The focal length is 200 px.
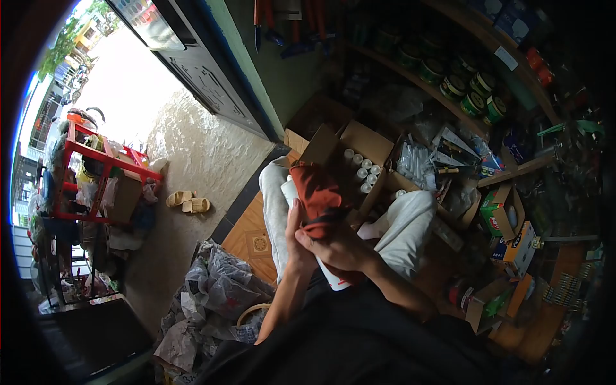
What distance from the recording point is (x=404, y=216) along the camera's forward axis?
2.073 feet

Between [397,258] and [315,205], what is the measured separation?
1.255 ft

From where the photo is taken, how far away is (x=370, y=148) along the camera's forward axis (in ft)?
2.829

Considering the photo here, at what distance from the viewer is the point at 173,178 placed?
4.001 ft

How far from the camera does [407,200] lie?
68.7 centimetres

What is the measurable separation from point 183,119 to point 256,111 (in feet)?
3.053

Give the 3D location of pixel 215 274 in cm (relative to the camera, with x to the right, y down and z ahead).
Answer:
(-50.6, 41.2, 88.6)

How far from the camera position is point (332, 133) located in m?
0.882

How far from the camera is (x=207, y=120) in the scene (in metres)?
1.252

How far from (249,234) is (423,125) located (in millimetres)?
1132

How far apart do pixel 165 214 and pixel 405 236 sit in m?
1.496

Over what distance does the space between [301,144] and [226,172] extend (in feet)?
1.900

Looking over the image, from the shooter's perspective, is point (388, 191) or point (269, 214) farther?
point (388, 191)

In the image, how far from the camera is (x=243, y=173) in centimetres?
118.6

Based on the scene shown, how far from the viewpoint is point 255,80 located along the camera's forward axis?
0.564 m

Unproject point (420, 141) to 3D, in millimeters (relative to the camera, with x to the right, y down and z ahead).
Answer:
(559, -282, 878)

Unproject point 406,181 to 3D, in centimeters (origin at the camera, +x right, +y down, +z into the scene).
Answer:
(46.0, -7.3, 87.6)

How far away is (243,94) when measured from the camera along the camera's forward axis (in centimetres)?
67.3

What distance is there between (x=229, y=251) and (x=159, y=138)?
1169mm
